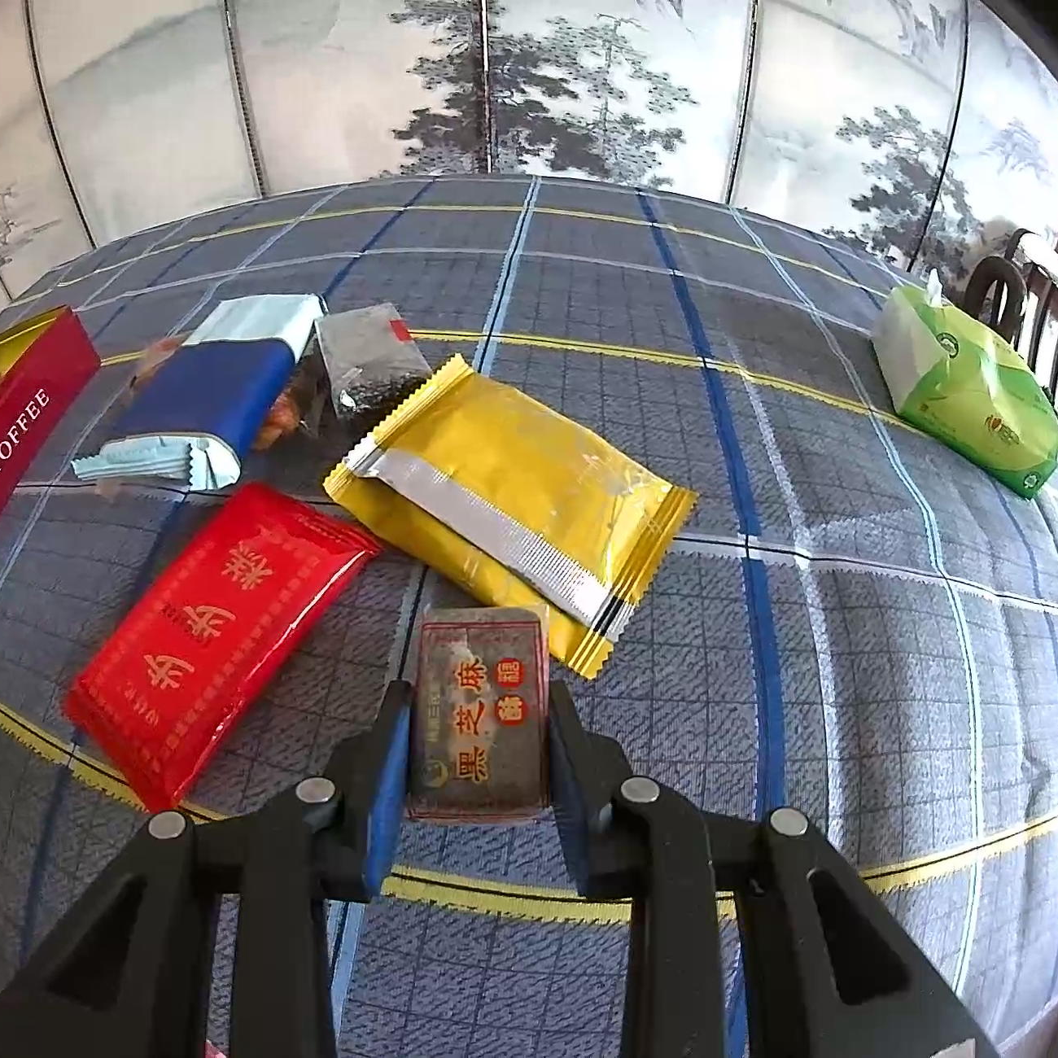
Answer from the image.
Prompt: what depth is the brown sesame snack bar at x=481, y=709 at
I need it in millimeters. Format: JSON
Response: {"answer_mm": 105}

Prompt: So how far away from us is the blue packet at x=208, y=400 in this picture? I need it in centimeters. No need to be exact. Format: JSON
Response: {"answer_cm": 14}

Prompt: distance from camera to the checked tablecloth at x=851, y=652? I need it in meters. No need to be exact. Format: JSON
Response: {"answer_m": 0.13}

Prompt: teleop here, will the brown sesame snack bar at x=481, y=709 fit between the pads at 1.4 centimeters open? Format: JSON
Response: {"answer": false}

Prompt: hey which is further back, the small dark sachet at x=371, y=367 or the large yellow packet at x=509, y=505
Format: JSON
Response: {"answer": "small dark sachet"}

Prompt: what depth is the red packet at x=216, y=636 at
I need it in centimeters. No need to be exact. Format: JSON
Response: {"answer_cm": 13}

